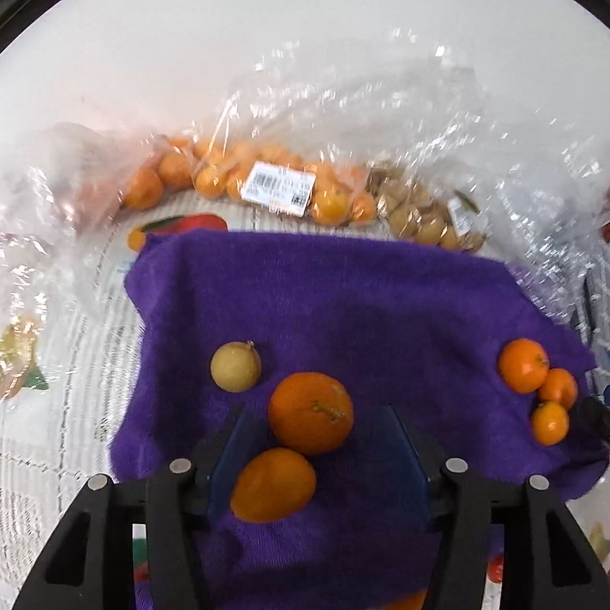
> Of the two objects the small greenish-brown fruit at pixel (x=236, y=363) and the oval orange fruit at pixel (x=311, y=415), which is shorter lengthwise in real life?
small greenish-brown fruit
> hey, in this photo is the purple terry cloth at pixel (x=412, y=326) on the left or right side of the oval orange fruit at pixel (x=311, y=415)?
right
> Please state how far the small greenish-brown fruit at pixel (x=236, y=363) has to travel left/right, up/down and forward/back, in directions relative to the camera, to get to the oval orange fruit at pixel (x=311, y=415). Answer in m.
right: 0.037, down: 0.022, back: 0.010
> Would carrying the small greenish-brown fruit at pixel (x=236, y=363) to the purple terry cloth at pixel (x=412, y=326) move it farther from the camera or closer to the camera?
farther
